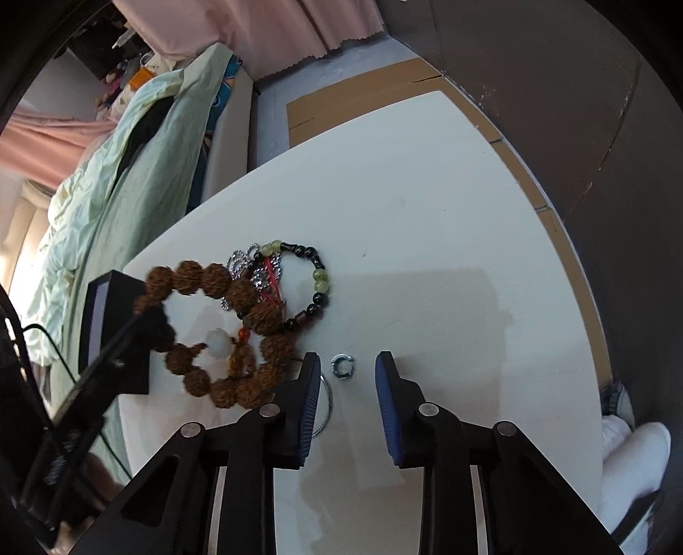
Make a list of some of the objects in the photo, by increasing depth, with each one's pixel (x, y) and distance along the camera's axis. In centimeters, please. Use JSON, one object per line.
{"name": "silver chain", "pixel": [237, 264], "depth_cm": 18.5}
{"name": "brown cardboard sheet", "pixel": [535, 196], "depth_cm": 50.8}
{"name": "brown cardboard sheet", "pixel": [348, 108], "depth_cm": 82.0}
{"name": "brown cardboard sheet", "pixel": [303, 109], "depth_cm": 91.7}

